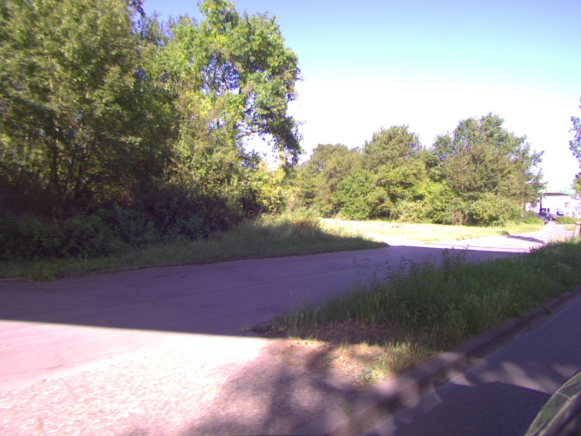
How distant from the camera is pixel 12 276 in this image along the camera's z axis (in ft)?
19.8

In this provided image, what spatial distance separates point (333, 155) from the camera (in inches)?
1947

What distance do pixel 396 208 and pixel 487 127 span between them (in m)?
16.2

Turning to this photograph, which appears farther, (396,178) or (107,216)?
(396,178)

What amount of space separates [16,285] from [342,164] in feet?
145

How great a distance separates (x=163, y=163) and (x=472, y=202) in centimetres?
2974

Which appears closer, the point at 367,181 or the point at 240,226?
the point at 240,226

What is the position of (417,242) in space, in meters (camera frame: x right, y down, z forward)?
(5.45, 0.99, 15.74)

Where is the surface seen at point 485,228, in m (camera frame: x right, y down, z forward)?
(13.68, 0.73, 25.89)

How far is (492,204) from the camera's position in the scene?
30579mm

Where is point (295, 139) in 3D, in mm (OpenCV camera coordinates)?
(207, -3609, 17209)

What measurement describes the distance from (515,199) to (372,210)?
13.6m

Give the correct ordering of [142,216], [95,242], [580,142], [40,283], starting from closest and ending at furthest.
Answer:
[40,283] → [95,242] → [142,216] → [580,142]

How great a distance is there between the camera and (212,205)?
12.0m

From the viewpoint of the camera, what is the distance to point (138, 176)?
12917 mm

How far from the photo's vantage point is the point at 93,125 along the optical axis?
9.29 metres

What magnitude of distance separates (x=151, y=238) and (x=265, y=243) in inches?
128

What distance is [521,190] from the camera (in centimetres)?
3455

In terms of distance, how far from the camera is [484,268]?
6.96 metres

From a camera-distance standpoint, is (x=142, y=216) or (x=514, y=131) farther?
(x=514, y=131)

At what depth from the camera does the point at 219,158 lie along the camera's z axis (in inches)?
471

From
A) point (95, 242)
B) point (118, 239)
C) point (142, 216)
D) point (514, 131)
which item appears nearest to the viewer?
point (95, 242)

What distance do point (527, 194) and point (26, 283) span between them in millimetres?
48911
